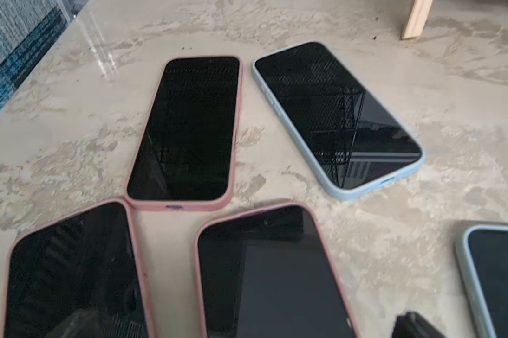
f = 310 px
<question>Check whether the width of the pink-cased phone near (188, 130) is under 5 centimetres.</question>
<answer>no</answer>
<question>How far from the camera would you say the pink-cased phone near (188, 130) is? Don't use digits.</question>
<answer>twenty-four centimetres</answer>
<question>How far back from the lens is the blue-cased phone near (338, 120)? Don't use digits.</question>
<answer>twenty-three centimetres</answer>
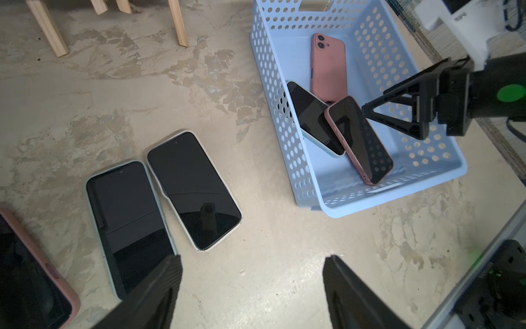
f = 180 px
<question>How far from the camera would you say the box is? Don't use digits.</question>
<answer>twenty-six centimetres</answer>
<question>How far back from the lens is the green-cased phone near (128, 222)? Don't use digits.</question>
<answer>twenty-two centimetres</answer>
